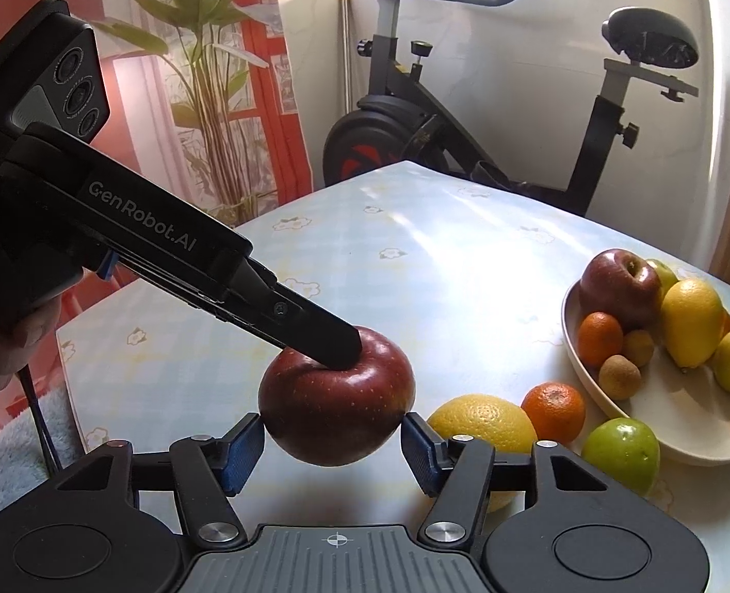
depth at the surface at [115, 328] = 31.7 centimetres
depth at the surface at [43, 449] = 19.9 centimetres
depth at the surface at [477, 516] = 6.0 centimetres
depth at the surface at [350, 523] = 16.4 centimetres
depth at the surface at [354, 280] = 34.1 centimetres
